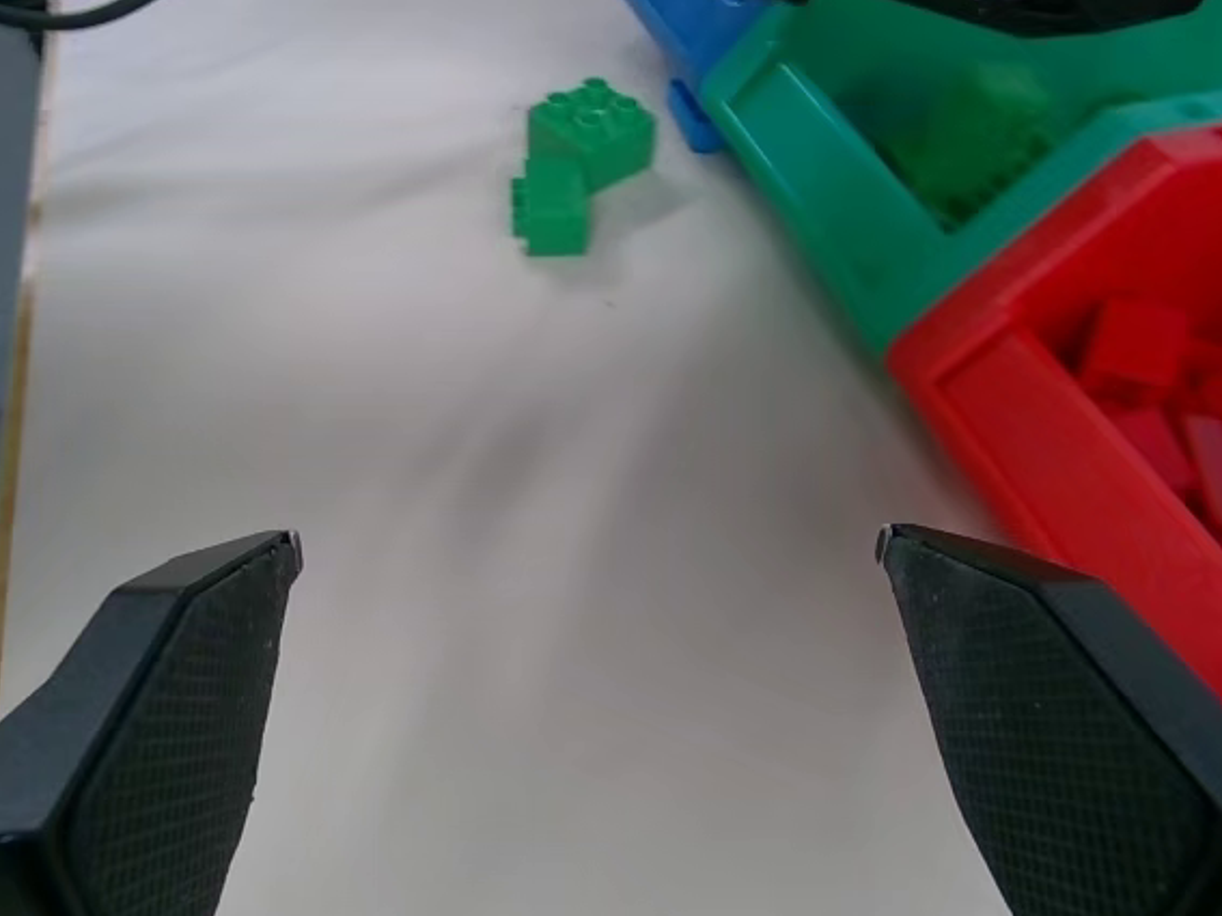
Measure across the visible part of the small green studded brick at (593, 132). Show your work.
True span ~ 4.3 cm
Opposite edges: (542, 102), (648, 165)
Span in pixels = sqrt((648 - 542)**2 + (165 - 102)**2) = 123 px
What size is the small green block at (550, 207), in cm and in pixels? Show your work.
True span ~ 3.3 cm
Opposite edges: (550, 158), (550, 255)
Span in pixels = 255 - 158 = 97 px
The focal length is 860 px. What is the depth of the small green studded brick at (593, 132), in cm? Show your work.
Distance from the camera = focal length * true span / span in pixels = 860 * 4.3 / 123 = 30.1 cm
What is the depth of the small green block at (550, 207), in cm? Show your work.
Distance from the camera = focal length * true span / span in pixels = 860 * 3.3 / 97 = 29.3 cm
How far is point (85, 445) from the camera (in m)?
0.225
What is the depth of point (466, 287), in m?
0.273
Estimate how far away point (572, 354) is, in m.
0.256
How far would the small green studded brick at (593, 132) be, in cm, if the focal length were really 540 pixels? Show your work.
Distance from the camera = focal length * true span / span in pixels = 540 * 4.3 / 123 = 18.9 cm
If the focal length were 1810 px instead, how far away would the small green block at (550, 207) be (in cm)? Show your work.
Distance from the camera = focal length * true span / span in pixels = 1810 * 3.3 / 97 = 61.6 cm
